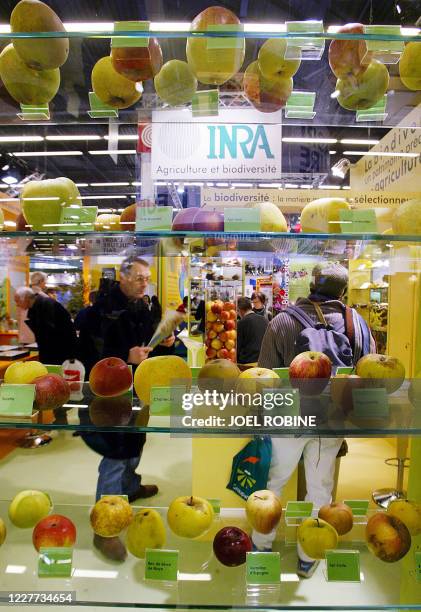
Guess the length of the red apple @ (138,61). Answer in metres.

Approximately 0.072 metres.

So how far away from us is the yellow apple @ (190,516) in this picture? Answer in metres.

Approximately 1.114 metres.

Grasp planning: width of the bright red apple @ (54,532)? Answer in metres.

Approximately 0.068 metres.

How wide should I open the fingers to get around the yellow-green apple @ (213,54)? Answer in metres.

Approximately 0.085 metres.

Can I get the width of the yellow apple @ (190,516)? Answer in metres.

Approximately 0.076 metres.

